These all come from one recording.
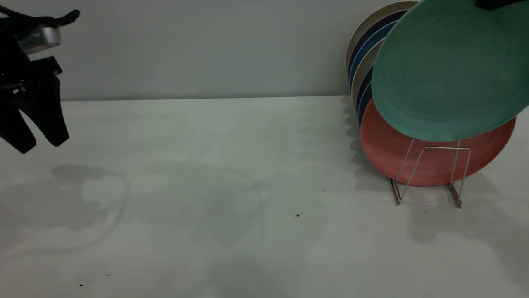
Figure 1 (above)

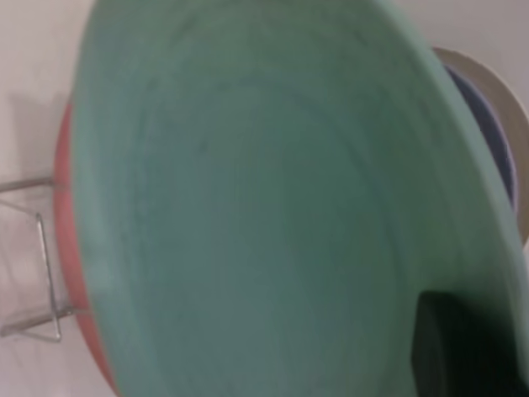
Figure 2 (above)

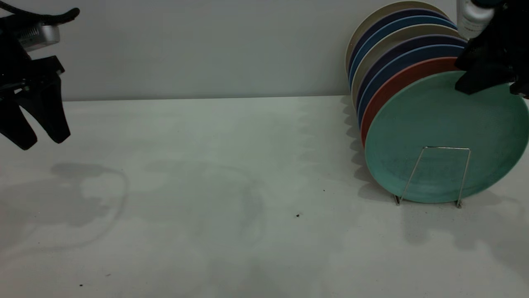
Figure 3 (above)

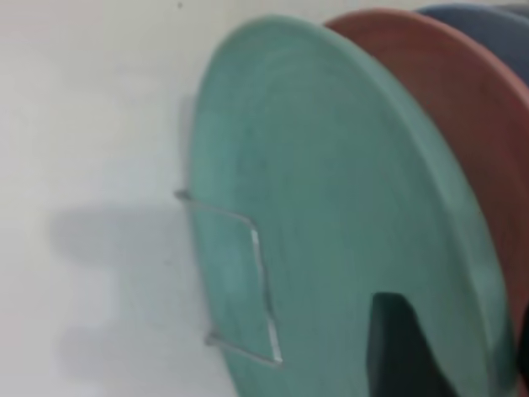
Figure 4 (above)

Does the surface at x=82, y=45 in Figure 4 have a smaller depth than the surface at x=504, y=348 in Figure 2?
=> Nope.
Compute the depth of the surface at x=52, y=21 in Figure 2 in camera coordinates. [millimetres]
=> 334 mm.
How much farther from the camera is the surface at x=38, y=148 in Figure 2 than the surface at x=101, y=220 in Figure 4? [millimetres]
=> 47 mm.
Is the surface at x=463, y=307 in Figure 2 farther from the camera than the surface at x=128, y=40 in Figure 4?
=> Nope.
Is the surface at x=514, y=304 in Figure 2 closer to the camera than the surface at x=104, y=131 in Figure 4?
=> Yep.
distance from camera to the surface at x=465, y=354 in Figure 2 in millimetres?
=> 96 mm.
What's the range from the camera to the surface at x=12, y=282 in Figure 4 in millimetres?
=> 263 mm.
